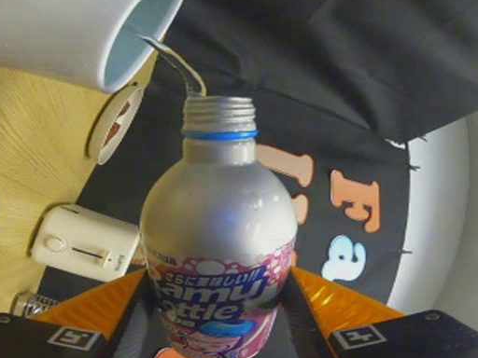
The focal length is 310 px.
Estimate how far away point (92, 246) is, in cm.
42.9
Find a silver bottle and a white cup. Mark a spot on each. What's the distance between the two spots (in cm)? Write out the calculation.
Silver bottle: at (220, 217), depth ≈ 9.9 cm
White cup: at (46, 9), depth ≈ 7.9 cm
Difference across the image ≈ 9.8 cm
Depth difference = 9.9 - 7.9 = 2.0 cm
Distance = √(difference across the image² + depth difference²) = √(9.8² + 2.0²) = 10.0 cm
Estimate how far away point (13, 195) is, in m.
0.28
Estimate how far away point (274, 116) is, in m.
0.91
